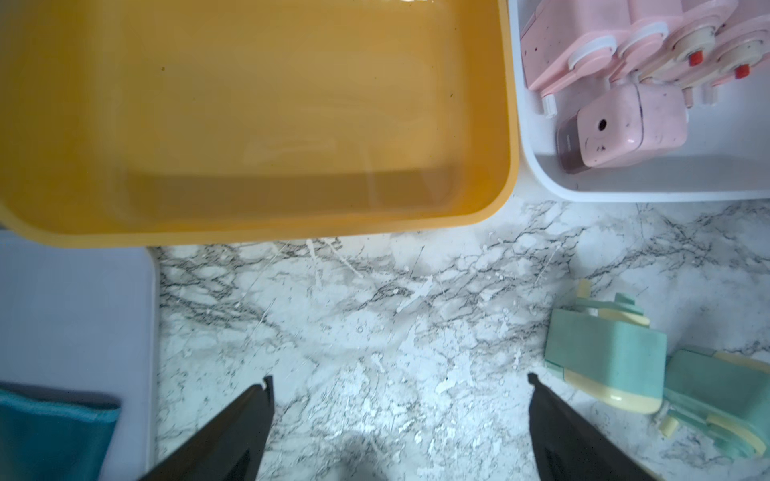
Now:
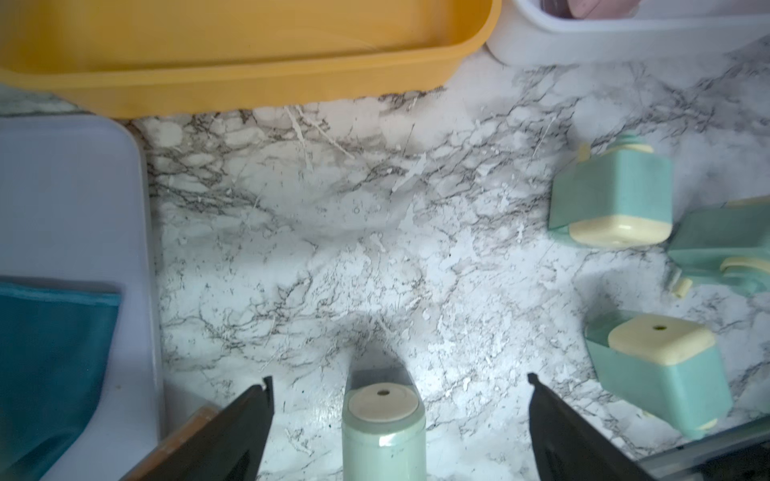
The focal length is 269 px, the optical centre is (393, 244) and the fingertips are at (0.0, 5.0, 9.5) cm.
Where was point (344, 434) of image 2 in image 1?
out of view
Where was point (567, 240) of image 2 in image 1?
[561, 373]
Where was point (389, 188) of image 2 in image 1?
[394, 309]
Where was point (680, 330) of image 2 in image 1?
out of view
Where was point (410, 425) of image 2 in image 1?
out of view
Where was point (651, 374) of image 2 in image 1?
out of view
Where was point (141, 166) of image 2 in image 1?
[154, 283]
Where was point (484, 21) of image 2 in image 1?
[496, 195]
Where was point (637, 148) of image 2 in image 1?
[634, 320]
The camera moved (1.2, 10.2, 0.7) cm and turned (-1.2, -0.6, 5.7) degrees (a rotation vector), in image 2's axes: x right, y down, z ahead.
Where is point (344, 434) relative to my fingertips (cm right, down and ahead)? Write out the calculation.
Match in image 1: out of view, so can't triangulate
Depth ~ 16.6 cm
Right of the camera ~ -3.0 cm
Down from the camera ~ 11.0 cm
From the fingertips = (right, down, depth) - fingertips = (-3.0, 11.0, 16.6) - (0.0, 5.0, 9.5) = (-3.0, 6.0, 7.1) cm
Is that point where the fingertips would close? no
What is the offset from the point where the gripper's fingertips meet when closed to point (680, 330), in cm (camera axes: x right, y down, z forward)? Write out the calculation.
Match in image 1: out of view, so can't triangulate
Depth ~ 20.9 cm
Right of the camera ~ 22.4 cm
Down from the camera ~ 6.2 cm
From the fingertips = (right, down, depth) - fingertips = (22.4, 6.2, 20.9) - (0.0, 5.0, 9.5) = (22.4, 1.2, 11.4) cm
Is that point where the fingertips would close? no
